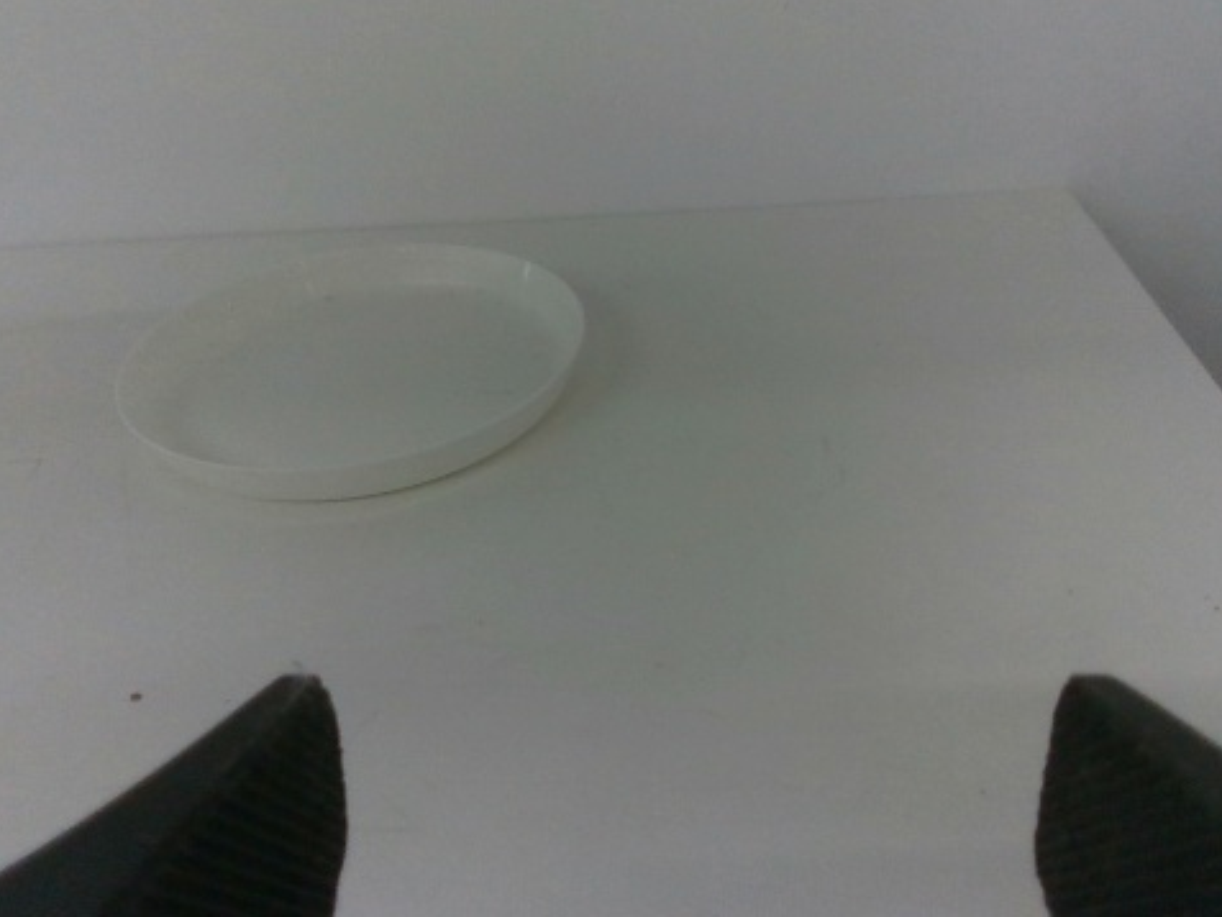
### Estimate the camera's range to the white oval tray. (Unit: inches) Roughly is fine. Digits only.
19

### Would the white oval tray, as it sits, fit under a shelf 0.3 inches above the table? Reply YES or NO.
NO

